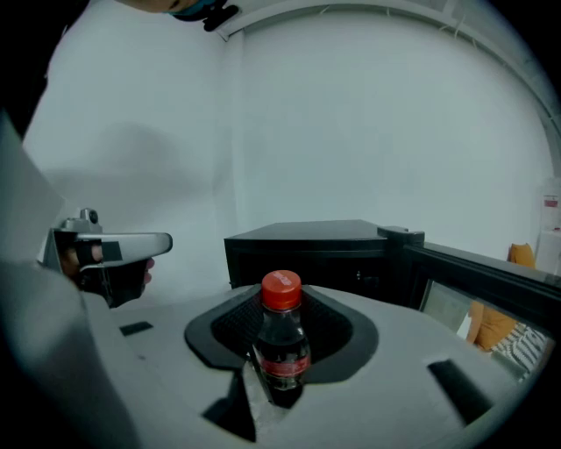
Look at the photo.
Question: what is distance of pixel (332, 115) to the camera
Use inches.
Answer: Roughly 19.8 in

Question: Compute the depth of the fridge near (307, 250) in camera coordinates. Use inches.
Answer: Roughly 9.6 in

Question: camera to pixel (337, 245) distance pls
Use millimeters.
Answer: Roughly 226 mm

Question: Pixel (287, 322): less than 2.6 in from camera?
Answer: No

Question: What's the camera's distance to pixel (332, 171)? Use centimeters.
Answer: Roughly 53.0 cm

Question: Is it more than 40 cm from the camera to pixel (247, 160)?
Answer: Yes

